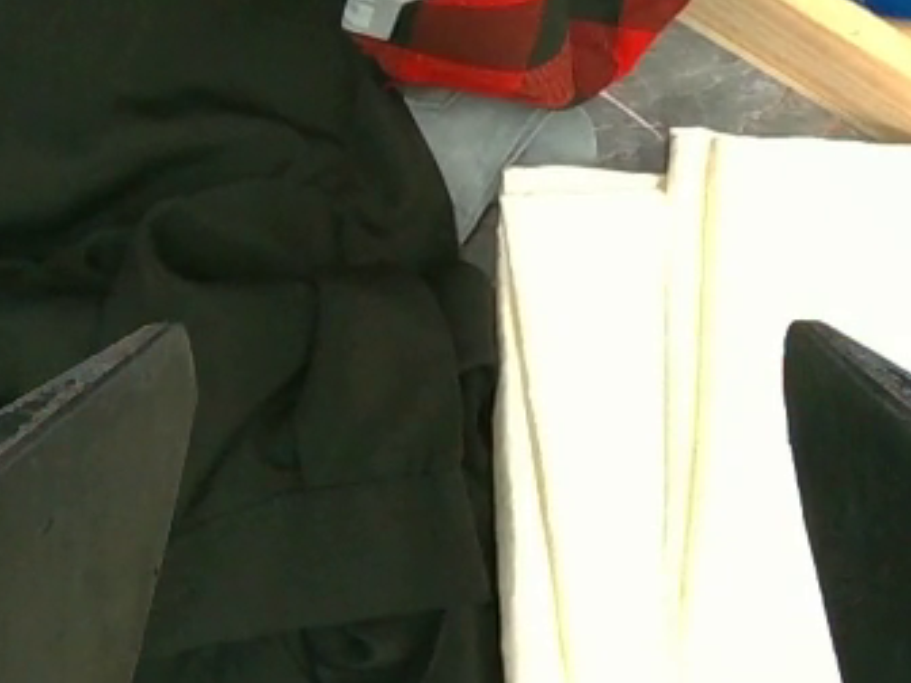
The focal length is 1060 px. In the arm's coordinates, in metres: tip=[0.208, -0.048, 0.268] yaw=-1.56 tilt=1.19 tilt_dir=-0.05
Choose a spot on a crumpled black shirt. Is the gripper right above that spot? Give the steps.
Crumpled black shirt: at (23, 126)
Where the gripper would land: (411, 446)
Gap right in the picture ≈ -0.124 m
Gap up in the picture ≈ 0.099 m
Picture right, in the arm's axes = (cos(yaw), sin(yaw)) = (cos(-1.56), sin(-1.56)) = (0.011, -1.000)
Picture up, in the arm's axes = (-sin(yaw), cos(yaw)) = (1.000, 0.011)
Move = gap right * picture right + gap up * picture up = -0.124 * (0.011, -1.000) + 0.099 * (1.000, 0.011) = (0.098, 0.125) m
New position = tip + move = (0.208, -0.048) + (0.098, 0.125) = (0.306, 0.077) m
Length of the move = sqrt(0.098^2 + 0.125^2) = 0.159 m
Lined up (within 0.02 m)? 0.159 >= 0.02, so no
